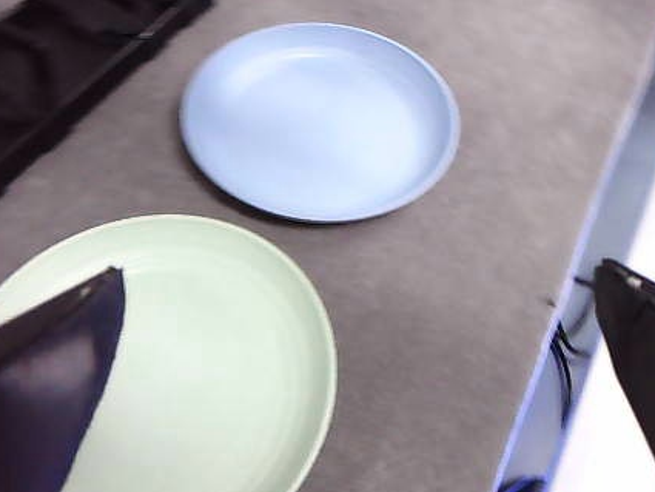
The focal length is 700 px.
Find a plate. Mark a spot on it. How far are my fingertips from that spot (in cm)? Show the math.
Where the fingertips would meet: pixel (360, 287), depth ≈ 13.3 cm
Plate: pixel (321, 122), depth ≈ 53.5 cm
Forward = object depth - fingertip depth = 53.5 - 13.3 = 40.2 cm
Right of the fingertips ≈ -3.1 cm
Down from the fingertips ≈ -4.5 cm
Total distance = √(forward² + right² + down²) = √(40.2² + (-3.1)² + (-4.5)²) = 40.6 cm
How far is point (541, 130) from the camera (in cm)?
55.4
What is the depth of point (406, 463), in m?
0.378
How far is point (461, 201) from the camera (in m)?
0.500
